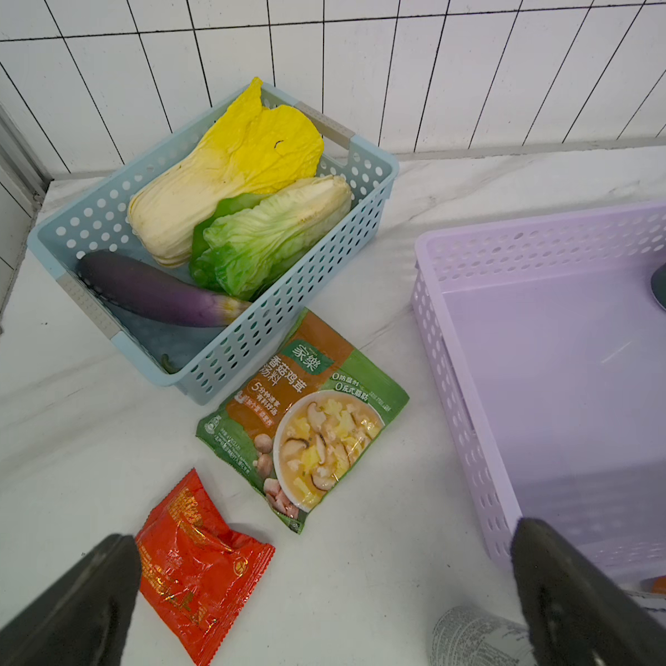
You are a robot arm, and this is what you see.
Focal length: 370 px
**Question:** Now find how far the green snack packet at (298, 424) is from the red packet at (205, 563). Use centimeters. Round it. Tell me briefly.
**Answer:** Around 12 centimeters.

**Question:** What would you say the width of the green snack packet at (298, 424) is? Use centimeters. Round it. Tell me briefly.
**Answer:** Roughly 14 centimeters.

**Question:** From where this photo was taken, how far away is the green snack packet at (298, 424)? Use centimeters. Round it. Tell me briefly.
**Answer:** The camera is 32 centimeters from the green snack packet at (298, 424).

